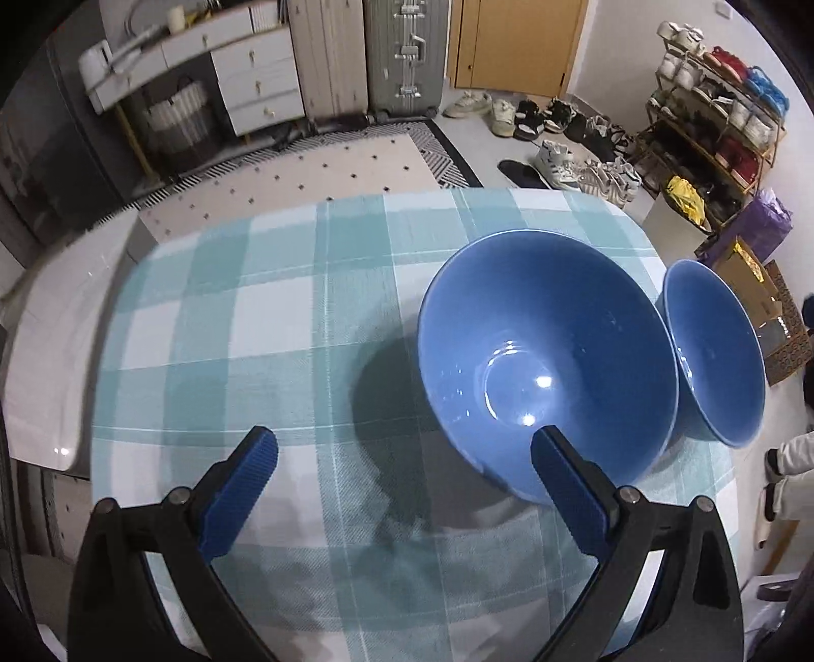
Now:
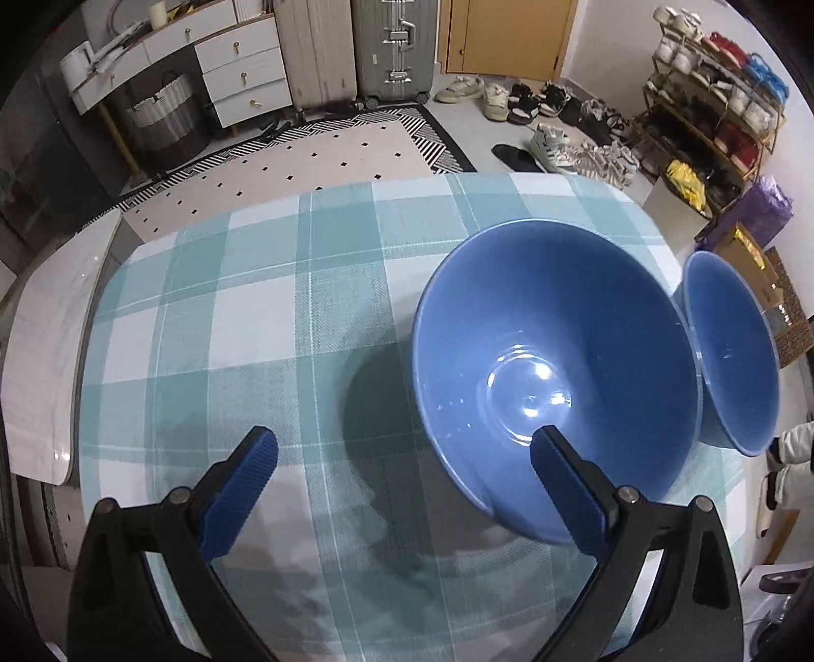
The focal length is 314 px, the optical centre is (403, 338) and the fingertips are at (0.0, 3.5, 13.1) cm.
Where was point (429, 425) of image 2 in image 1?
[434, 412]
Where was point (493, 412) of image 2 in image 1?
[489, 402]
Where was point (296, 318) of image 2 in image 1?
[312, 313]
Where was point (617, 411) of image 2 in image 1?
[603, 404]
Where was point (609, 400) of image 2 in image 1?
[596, 395]
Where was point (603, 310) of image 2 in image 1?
[591, 313]
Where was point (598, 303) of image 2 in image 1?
[586, 307]
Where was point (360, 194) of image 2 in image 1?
[372, 206]
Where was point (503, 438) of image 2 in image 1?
[498, 425]
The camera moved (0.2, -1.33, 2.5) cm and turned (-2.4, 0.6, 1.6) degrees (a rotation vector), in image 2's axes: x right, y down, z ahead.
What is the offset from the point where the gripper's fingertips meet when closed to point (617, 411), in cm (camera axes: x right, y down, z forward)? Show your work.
Same point in image 1: (603, 404)
Lens distortion: too large to triangulate
Estimated depth ≈ 17.0 cm
Right of the camera ≈ 14.3 cm
Down from the camera ≈ 4.9 cm
From the fingertips = (right, down, depth) - fingertips = (14.3, 4.9, 17.0) - (0.0, 3.5, 13.1) = (14.3, 1.4, 3.9) cm
Between the fingers? no
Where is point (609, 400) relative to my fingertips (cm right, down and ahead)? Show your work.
Same point in image 1: (596, 395)
Lens distortion: too large to triangulate
Estimated depth ≈ 18.0 cm
Right of the camera ≈ 14.2 cm
Down from the camera ≈ 4.3 cm
From the fingertips = (right, down, depth) - fingertips = (14.2, 4.3, 18.0) - (0.0, 3.5, 13.1) = (14.2, 0.8, 4.9) cm
Between the fingers? no
